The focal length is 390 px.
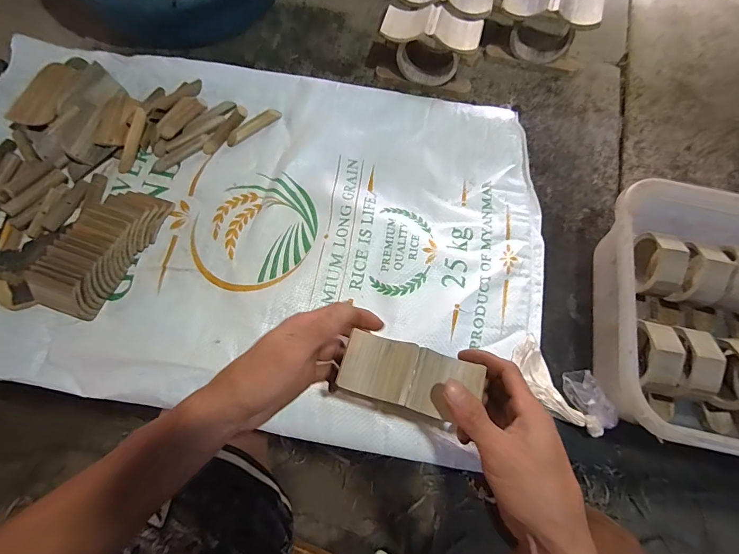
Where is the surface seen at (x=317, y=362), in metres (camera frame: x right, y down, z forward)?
(-0.050, 0.081, 0.369)

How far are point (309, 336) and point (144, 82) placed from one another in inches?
18.24

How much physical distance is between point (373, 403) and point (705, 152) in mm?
550

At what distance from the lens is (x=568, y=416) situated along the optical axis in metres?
0.374

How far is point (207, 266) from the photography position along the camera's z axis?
1.447 feet

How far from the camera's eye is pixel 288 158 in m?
0.491

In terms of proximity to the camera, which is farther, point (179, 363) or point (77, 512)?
point (179, 363)

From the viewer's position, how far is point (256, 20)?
0.576m

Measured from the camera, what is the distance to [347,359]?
32.9cm

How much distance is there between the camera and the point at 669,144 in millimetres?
518

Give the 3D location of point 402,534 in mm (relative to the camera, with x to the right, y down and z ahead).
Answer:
(73, 569, 851)

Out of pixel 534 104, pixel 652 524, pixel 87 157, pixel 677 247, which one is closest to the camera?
pixel 677 247

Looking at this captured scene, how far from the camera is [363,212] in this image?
1.493 ft

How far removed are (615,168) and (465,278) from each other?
0.873 ft

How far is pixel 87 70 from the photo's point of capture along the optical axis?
1.628 ft

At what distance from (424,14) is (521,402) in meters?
0.453

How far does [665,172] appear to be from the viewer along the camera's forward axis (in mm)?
505

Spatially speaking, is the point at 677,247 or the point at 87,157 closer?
the point at 677,247

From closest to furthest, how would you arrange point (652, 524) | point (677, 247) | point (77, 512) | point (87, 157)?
point (77, 512)
point (677, 247)
point (87, 157)
point (652, 524)

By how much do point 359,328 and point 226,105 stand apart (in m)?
0.364

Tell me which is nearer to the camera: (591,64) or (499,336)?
(499,336)

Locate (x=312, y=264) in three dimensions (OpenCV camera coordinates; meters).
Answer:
(-0.064, -0.014, 0.436)

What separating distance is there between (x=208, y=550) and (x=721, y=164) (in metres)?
0.778
